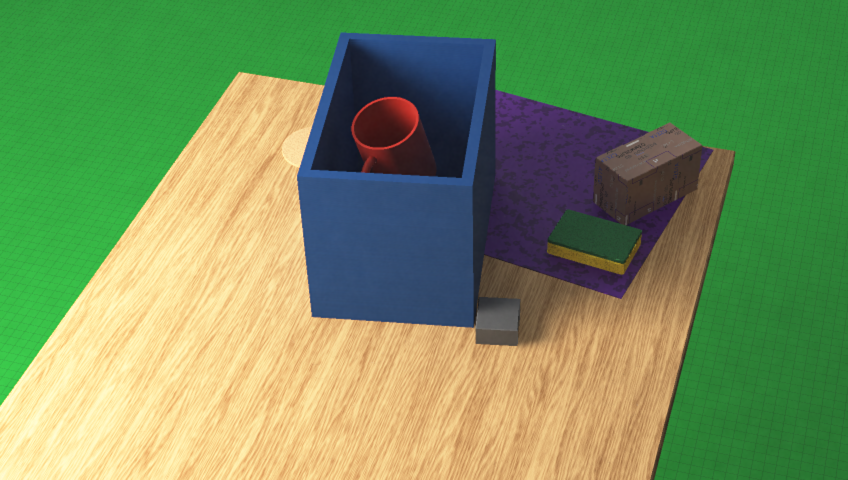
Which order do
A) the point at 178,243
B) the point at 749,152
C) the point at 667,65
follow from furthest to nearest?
the point at 667,65 > the point at 749,152 > the point at 178,243

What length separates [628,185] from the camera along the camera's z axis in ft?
6.20

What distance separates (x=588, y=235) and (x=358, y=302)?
0.31m

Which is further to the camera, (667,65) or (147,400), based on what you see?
(667,65)

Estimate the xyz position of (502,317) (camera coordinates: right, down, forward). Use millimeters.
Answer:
(94, 93, 1774)

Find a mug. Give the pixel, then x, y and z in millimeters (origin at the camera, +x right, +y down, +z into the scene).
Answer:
(388,130), at (-44, -136, 1835)

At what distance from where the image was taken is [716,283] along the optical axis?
3129mm

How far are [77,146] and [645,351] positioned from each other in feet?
7.01

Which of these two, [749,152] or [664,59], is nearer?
[749,152]

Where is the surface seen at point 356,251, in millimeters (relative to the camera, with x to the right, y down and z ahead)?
(-79, 14, 1741)

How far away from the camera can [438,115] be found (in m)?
1.95

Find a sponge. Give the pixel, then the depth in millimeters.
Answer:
(594, 241), 1875 millimeters

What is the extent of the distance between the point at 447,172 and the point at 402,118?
0.21 metres

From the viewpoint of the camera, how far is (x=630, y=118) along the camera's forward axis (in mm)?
3585

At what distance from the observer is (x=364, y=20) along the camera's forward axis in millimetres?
3953

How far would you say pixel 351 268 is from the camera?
5.772 ft

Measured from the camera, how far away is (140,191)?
11.228ft

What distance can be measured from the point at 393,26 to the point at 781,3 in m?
1.04

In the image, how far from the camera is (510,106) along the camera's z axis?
2.15 metres
